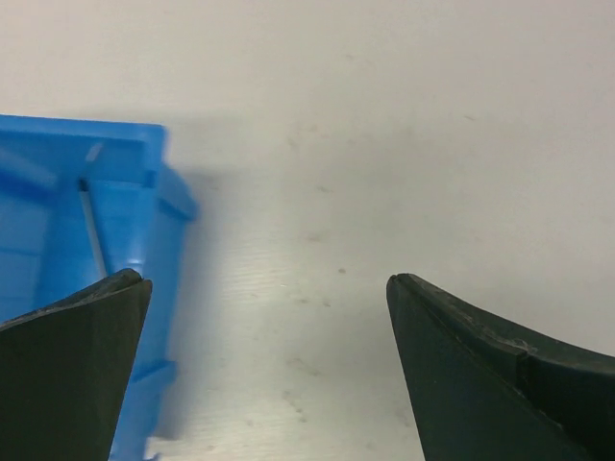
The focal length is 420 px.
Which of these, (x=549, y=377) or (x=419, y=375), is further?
(x=419, y=375)

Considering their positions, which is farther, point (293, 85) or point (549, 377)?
point (293, 85)

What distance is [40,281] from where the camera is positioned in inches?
13.63

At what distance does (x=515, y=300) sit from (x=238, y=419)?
0.247 m

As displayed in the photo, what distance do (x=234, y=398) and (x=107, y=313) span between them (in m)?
0.257

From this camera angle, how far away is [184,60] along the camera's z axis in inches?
15.31

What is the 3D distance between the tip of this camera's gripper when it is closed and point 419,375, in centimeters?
5.9

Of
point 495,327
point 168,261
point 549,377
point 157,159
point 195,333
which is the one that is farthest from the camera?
point 195,333

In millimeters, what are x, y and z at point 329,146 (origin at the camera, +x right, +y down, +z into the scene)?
(18, -75, 376)

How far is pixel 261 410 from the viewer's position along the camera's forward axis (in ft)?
1.112

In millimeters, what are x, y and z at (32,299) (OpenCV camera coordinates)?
(-238, 59, 340)

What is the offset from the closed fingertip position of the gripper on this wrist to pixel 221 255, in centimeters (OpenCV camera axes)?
(-6.0, 0.4, 21.0)

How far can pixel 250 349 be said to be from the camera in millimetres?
347

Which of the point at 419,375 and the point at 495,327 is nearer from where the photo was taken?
the point at 495,327

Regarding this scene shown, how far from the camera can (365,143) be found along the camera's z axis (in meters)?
0.376

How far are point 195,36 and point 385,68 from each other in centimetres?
18.4

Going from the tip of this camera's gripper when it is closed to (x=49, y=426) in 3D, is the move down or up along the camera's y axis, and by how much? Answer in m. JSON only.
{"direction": "down", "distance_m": 0.023}

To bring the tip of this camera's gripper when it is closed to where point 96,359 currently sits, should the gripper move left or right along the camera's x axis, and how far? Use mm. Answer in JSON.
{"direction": "left", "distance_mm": 40}

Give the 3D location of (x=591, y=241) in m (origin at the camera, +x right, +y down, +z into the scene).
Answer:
(0.235, 0.009, 0.364)

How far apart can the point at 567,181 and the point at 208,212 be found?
31.1cm

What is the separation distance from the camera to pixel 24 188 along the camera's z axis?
12.51 inches

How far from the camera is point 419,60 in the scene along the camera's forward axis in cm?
39.0

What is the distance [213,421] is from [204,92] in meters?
0.291

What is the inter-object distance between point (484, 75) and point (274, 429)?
359 millimetres

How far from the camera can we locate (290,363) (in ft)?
1.133

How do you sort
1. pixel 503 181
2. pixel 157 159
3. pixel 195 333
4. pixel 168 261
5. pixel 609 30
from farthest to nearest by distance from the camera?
1. pixel 609 30
2. pixel 503 181
3. pixel 195 333
4. pixel 168 261
5. pixel 157 159

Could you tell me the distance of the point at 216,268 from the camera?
35.7cm
